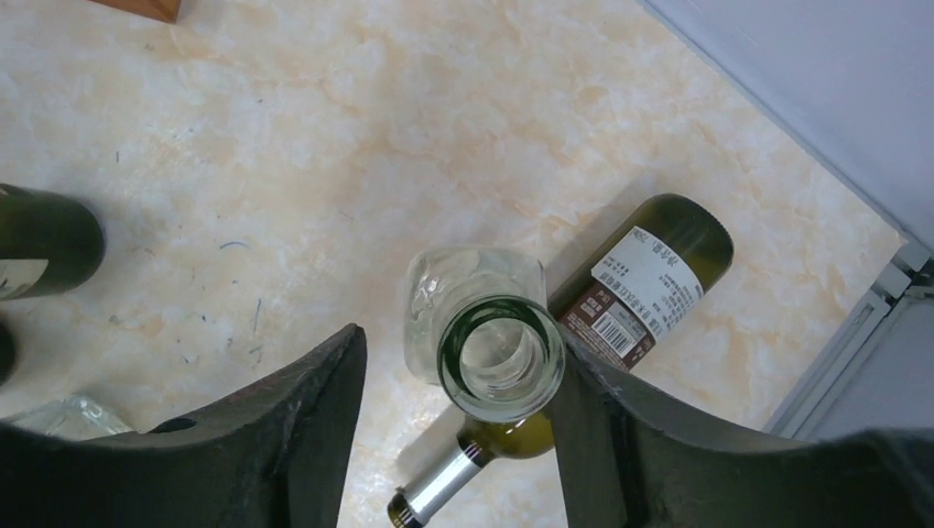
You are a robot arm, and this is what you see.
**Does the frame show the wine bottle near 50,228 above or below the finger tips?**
above

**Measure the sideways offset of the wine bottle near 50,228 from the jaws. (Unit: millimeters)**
260 mm left

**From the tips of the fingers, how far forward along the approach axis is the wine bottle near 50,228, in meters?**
0.132 m

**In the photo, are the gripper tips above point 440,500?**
yes

